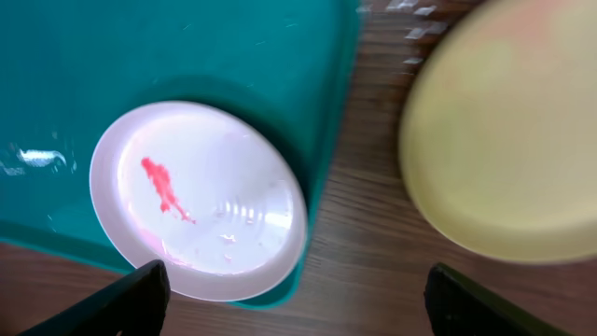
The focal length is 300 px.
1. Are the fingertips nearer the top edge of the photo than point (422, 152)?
no
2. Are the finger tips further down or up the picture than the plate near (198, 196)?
down
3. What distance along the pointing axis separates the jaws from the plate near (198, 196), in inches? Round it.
approx. 6 inches
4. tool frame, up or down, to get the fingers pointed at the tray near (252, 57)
up
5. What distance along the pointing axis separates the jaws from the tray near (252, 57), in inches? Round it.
approx. 6 inches
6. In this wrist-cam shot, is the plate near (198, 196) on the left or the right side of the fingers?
left
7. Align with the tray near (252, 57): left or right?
left
